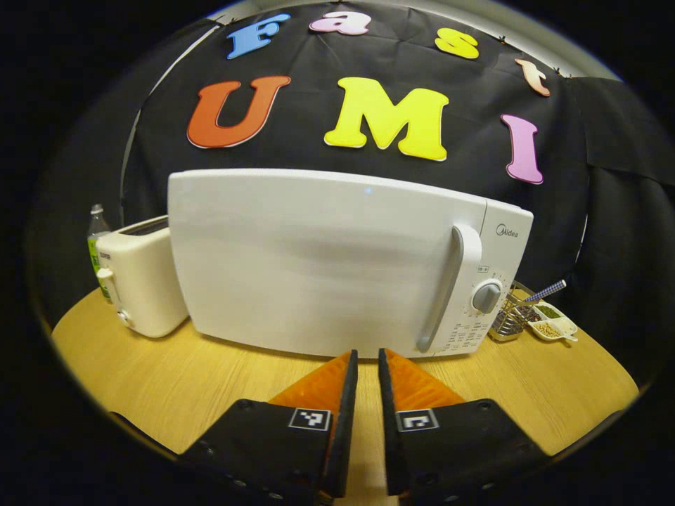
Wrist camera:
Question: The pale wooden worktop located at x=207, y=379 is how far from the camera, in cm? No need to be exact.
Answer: It's 19 cm away.

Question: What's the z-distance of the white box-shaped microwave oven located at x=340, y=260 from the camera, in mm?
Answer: Estimated at 195 mm.

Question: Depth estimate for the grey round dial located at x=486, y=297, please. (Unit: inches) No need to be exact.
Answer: About 8 in.

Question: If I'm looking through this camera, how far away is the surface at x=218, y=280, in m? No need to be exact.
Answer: I'd estimate 0.21 m.

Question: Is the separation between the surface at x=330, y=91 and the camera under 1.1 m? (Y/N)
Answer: Y

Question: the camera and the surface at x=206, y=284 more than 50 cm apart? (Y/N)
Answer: N

